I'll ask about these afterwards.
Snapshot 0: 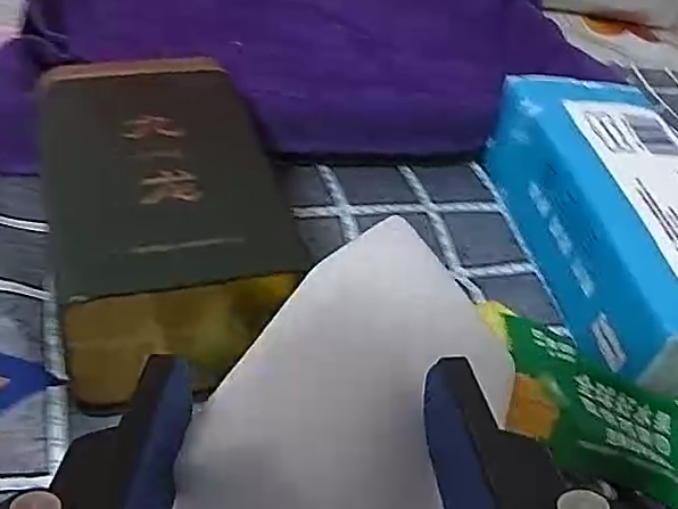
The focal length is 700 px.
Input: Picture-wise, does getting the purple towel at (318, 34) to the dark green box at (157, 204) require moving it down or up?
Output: down
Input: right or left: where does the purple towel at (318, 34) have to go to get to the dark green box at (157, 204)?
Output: left
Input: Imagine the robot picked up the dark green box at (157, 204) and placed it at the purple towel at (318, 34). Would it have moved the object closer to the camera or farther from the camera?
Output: farther
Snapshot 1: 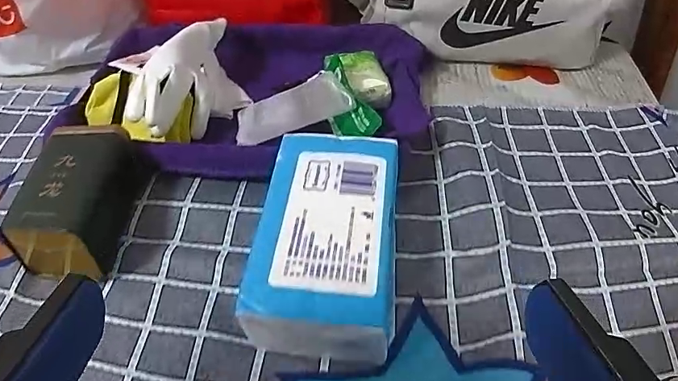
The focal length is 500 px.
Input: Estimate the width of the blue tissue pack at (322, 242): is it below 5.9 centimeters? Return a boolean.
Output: false
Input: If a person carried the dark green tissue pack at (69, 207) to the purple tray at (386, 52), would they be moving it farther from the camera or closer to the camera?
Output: farther
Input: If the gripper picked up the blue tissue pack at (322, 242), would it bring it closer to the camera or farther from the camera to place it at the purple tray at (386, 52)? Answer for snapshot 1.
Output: farther
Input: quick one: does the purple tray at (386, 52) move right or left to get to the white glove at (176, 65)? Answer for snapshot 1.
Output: left
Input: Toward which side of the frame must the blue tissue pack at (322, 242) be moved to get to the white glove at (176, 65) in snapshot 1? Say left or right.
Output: left
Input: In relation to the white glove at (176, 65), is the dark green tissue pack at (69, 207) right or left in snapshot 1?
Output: left
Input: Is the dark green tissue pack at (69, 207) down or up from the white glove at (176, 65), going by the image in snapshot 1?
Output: down
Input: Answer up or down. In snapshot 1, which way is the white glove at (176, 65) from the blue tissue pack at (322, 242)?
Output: up
